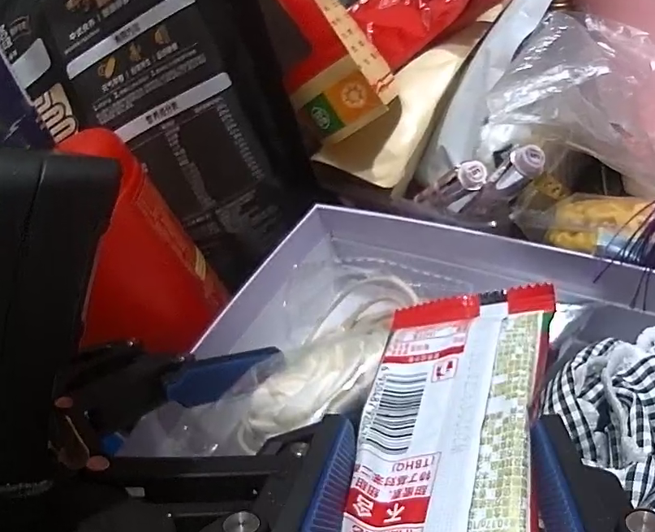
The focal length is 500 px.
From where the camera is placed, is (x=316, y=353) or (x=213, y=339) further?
(x=213, y=339)

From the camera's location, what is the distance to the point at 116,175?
0.086 meters

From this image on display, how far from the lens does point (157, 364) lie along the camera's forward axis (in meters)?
0.189

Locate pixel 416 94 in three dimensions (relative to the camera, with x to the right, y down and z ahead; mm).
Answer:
(46, -95, 262)

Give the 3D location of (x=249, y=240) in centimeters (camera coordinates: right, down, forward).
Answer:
(-4.7, -1.5, 29.9)

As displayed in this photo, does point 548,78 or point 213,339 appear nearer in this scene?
point 548,78

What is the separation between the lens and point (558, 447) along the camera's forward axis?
92 millimetres

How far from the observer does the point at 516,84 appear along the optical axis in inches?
6.63

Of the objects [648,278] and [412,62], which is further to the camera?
[412,62]

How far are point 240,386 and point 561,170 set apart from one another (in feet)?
0.537

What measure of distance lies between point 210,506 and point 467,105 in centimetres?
21.2

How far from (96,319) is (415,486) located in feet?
0.550

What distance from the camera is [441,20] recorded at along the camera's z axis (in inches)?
10.56

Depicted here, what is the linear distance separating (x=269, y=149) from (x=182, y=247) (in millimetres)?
73

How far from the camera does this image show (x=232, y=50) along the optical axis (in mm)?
236

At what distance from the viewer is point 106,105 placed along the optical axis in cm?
25.0

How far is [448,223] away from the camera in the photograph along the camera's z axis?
224 millimetres

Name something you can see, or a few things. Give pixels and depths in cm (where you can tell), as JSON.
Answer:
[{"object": "black-and-white checked cloth", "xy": [640, 391]}, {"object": "box", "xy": [324, 237], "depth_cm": 27.4}, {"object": "red-and-white snack packet", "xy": [454, 391], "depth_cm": 12.4}]
